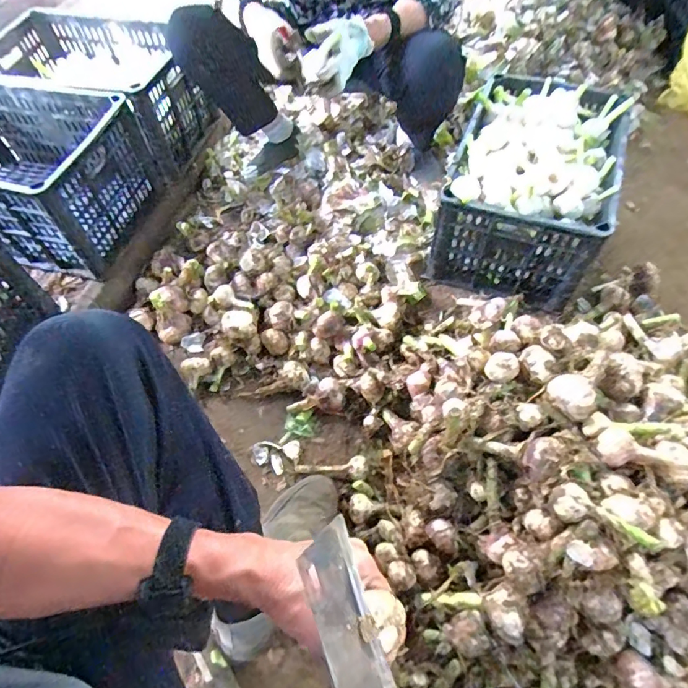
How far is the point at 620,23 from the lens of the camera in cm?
134.0

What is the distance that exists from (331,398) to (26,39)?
46.75 inches

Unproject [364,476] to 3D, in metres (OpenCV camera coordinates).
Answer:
(0.035, 0.228, 0.768)

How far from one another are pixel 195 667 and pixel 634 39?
1958 millimetres

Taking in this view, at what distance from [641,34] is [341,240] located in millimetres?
1261

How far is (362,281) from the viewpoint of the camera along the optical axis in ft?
3.170

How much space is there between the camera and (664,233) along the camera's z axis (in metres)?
1.060

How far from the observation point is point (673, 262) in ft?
3.334

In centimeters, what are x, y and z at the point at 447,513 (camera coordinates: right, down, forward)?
(16.0, 26.2, 68.7)

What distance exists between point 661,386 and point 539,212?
0.364 meters

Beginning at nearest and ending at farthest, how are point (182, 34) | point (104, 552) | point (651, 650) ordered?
point (104, 552), point (651, 650), point (182, 34)

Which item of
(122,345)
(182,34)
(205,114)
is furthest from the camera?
(205,114)

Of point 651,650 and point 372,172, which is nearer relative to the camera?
point 651,650

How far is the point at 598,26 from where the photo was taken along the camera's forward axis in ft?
4.294

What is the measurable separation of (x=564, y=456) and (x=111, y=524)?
0.526 meters

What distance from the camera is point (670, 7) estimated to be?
145.0cm

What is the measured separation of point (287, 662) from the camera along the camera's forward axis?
0.664m

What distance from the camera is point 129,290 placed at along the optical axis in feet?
3.357

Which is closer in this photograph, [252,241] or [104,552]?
[104,552]

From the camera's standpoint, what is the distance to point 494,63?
1.227 m

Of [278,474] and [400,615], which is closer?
[400,615]

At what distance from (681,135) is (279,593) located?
1526 millimetres

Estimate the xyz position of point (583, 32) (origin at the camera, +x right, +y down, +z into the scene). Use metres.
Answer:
(0.695, -0.905, 1.295)
